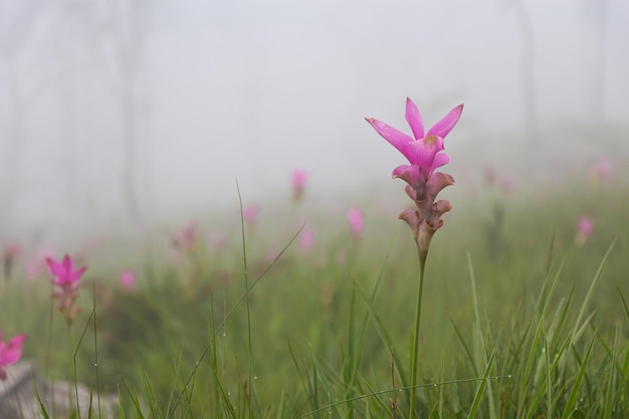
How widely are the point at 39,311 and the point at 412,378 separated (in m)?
3.48

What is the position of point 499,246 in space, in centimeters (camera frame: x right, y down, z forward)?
(125, 25, 347)

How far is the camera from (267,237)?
1156 centimetres

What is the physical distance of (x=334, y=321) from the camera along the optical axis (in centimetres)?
231

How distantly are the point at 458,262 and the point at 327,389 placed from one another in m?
2.94

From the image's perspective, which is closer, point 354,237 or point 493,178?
point 354,237

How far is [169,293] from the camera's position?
9.02ft

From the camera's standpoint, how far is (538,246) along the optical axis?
11.9 ft

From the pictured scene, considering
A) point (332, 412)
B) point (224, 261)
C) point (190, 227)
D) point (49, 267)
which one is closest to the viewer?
point (332, 412)

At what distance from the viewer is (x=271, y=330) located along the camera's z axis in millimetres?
2291

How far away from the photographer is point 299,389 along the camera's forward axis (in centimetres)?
161

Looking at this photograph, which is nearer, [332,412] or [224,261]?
[332,412]

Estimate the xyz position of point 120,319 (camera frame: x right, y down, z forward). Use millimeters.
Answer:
(-1037, 584, 2746)

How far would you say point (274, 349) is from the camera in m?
2.20

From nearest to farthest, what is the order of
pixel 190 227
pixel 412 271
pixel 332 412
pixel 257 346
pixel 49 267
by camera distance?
pixel 332 412 < pixel 49 267 < pixel 257 346 < pixel 190 227 < pixel 412 271

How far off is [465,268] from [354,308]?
2.55 m

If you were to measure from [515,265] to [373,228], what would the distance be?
22.1 ft

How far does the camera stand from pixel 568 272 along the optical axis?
9.59 ft

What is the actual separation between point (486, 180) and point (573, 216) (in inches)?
47.9

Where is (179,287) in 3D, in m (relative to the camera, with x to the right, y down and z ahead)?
(-0.74, 0.43, 2.81)

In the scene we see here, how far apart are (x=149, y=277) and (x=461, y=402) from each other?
2116 mm

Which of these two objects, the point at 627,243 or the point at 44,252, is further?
the point at 44,252

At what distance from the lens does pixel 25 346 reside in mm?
2848
